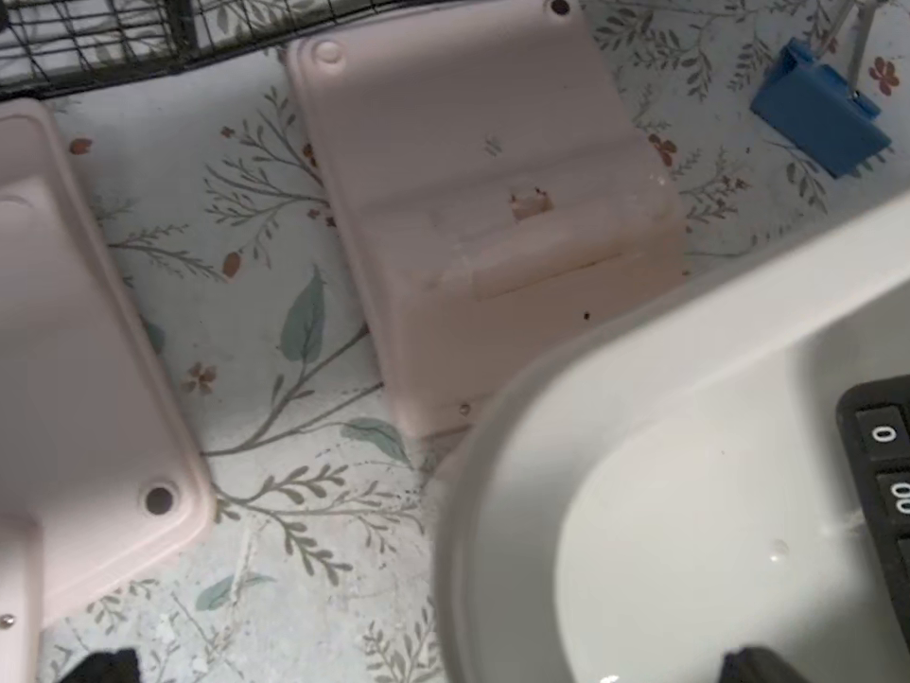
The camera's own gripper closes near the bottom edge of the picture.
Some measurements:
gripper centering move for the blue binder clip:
0.16 m to the right; 0.05 m up.
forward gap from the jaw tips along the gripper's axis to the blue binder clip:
0.21 m.
